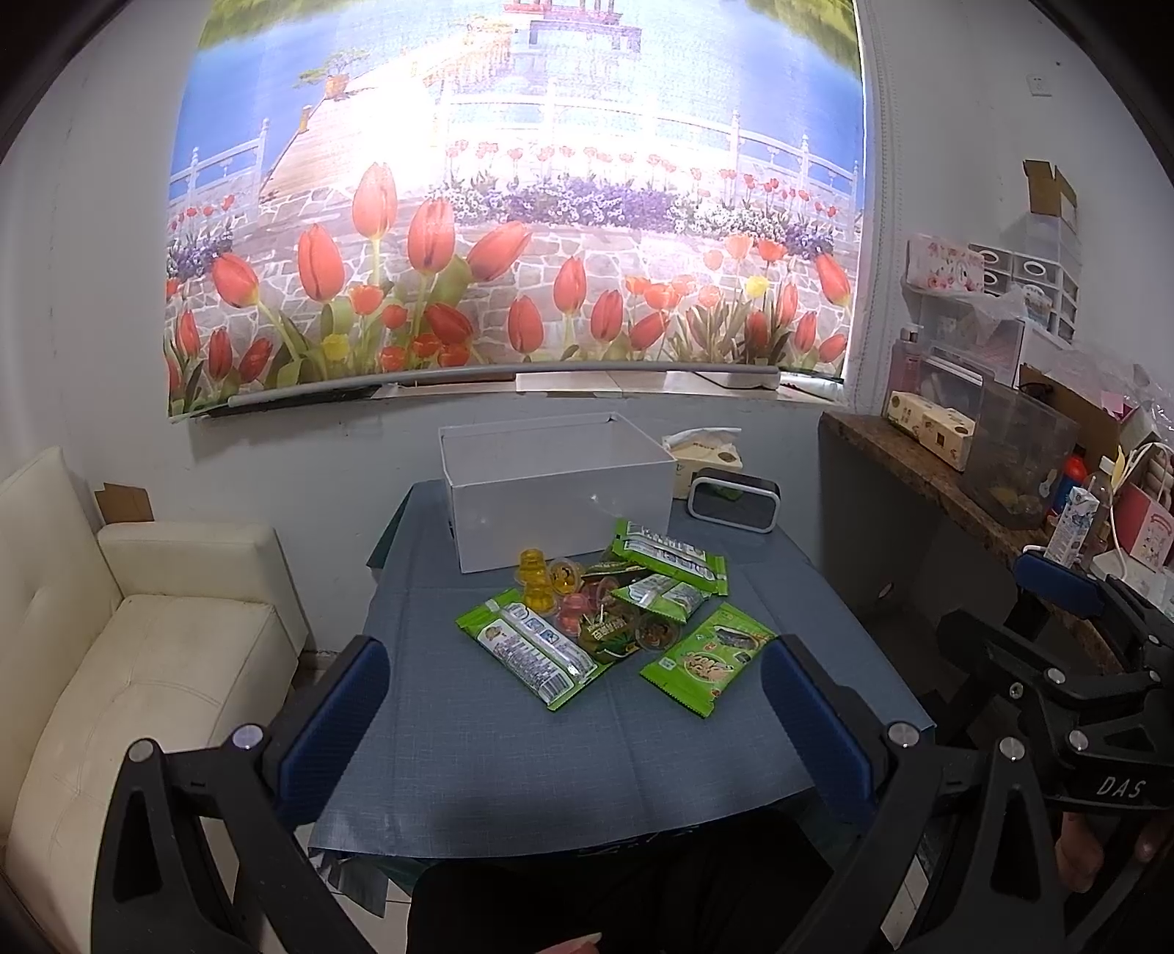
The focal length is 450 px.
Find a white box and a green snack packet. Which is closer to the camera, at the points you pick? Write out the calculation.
White box: pixel (552, 485), depth ≈ 51.6 cm
Green snack packet: pixel (544, 657), depth ≈ 40.5 cm
Depths: 40.5 < 51.6
Closer: green snack packet
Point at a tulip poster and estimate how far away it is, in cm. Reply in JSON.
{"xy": [401, 187], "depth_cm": 54.0}
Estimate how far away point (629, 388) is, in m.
0.837
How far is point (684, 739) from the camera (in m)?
0.347
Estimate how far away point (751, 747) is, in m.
0.335
